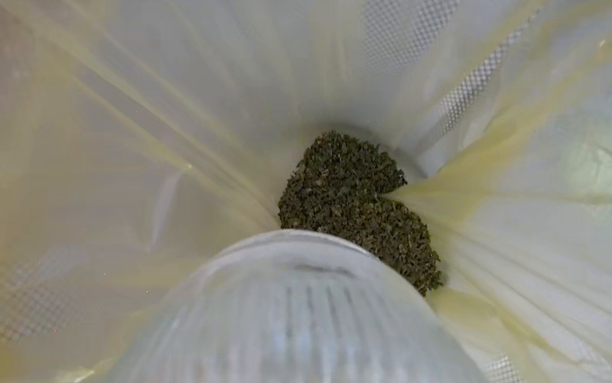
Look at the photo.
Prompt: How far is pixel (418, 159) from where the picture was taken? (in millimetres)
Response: 245 millimetres

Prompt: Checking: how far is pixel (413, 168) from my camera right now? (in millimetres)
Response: 252 millimetres

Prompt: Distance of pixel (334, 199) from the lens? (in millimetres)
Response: 262 millimetres

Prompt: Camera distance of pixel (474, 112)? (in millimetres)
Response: 194 millimetres

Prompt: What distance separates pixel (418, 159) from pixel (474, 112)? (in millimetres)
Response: 55 millimetres

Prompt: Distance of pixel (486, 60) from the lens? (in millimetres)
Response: 170 millimetres

